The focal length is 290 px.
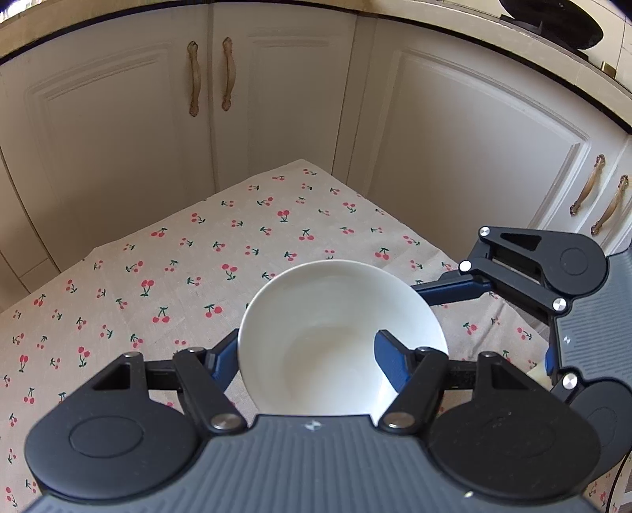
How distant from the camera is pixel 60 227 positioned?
0.364 m

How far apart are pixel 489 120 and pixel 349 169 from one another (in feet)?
1.400

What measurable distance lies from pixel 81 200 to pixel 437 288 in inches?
20.66

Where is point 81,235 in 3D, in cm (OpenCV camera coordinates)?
(-41.7, -5.4, 40.8)

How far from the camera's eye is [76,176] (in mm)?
345

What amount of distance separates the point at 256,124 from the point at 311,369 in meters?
0.538

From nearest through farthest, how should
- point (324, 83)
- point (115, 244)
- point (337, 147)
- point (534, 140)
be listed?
1. point (115, 244)
2. point (534, 140)
3. point (324, 83)
4. point (337, 147)

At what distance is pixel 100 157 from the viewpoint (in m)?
0.362

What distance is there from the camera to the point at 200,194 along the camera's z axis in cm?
57.3

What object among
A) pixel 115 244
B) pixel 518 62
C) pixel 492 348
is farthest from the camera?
pixel 518 62

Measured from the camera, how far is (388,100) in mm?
597

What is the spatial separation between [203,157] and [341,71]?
39.6cm

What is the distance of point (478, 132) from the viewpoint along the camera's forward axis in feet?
1.584

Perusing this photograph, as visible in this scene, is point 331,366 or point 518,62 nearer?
point 331,366

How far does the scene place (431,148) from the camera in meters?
0.588

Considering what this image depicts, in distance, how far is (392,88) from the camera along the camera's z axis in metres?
0.572

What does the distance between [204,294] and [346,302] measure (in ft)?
0.381

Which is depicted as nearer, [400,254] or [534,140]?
[400,254]

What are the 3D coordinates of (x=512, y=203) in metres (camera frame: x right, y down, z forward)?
(0.416, -0.129, 0.500)

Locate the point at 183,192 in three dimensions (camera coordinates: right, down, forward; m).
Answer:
(-0.259, -0.146, 0.539)

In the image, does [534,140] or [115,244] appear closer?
[115,244]

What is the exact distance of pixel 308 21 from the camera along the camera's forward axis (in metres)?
0.445

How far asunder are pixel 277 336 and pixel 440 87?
601 mm
